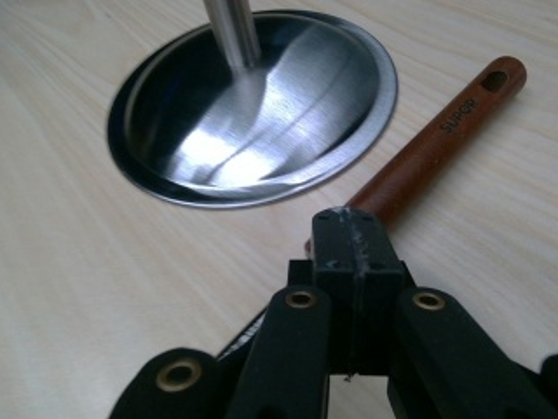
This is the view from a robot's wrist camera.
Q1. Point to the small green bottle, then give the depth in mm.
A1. No small green bottle in view.

